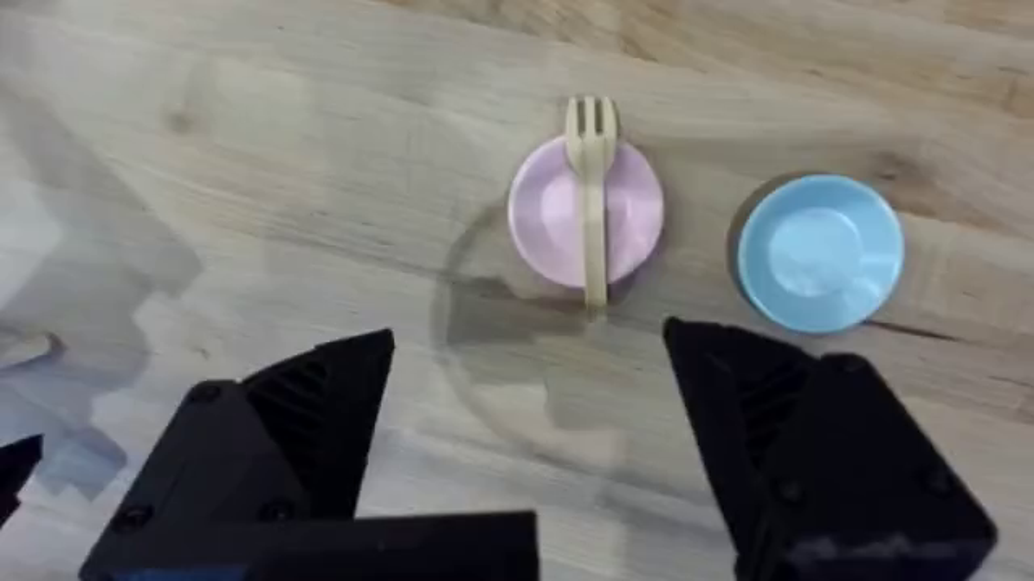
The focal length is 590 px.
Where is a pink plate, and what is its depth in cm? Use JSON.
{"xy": [556, 210], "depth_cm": 30.8}
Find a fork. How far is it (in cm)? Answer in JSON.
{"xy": [590, 192], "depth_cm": 30.3}
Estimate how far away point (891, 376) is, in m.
0.311
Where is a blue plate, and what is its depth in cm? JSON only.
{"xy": [819, 252], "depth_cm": 29.8}
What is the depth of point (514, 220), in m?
0.306
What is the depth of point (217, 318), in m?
0.341
